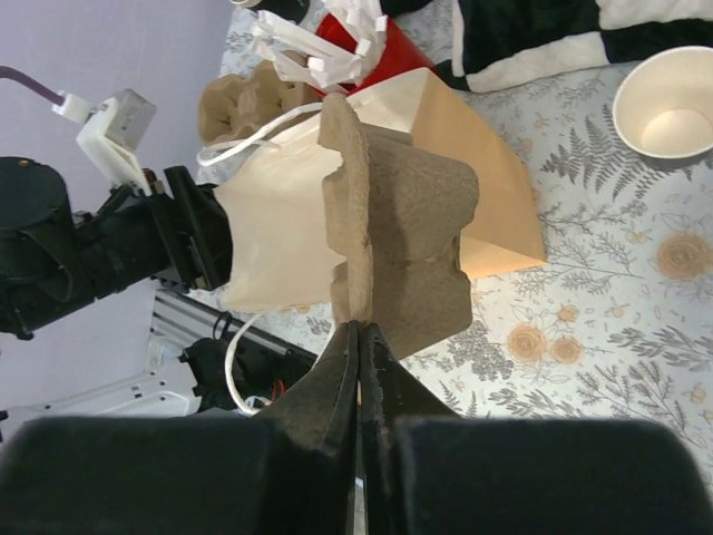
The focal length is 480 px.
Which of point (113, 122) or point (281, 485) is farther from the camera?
point (113, 122)

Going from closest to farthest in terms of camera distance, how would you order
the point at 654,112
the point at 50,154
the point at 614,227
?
the point at 654,112
the point at 614,227
the point at 50,154

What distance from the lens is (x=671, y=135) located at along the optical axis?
0.459 m

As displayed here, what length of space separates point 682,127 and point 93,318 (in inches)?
34.02

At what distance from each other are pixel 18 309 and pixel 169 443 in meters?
0.364

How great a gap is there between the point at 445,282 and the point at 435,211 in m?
0.029

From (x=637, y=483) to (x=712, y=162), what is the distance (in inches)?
21.01

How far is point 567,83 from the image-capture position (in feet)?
1.711

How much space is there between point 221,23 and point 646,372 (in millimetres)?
866

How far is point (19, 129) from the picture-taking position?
2.179 ft

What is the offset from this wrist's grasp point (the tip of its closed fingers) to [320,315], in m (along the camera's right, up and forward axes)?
(-0.052, -0.049, 0.538)

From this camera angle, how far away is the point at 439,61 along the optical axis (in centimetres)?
61.0

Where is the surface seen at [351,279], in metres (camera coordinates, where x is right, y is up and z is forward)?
(-0.001, -0.003, 0.140)

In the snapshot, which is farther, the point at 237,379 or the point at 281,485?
the point at 237,379

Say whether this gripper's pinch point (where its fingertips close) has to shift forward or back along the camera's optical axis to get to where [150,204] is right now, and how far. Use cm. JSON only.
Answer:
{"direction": "forward", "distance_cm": 21.4}

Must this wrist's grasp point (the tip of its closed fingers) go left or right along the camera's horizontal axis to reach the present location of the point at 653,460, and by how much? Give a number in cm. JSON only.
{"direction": "right", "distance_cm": 1.8}

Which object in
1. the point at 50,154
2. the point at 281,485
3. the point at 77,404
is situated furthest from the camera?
the point at 50,154

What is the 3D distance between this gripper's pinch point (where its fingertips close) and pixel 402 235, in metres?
0.033

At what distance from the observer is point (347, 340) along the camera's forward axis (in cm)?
12.5

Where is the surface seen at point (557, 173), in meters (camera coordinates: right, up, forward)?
(0.219, 0.102, 0.521)

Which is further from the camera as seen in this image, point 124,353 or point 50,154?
point 124,353

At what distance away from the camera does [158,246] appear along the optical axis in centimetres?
37.5

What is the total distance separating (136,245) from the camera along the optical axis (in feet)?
1.194

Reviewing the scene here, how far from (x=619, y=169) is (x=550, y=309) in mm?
159

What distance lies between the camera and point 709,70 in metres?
0.375

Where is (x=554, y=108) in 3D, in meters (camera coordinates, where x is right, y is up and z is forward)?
(0.218, 0.175, 0.528)

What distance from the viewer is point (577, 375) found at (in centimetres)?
49.6
